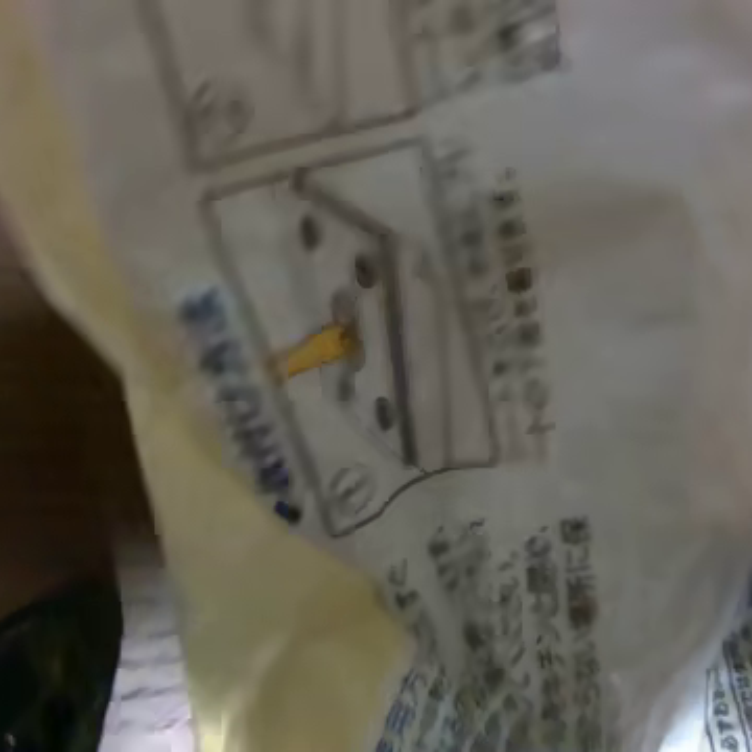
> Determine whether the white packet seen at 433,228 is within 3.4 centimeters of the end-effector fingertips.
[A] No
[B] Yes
A
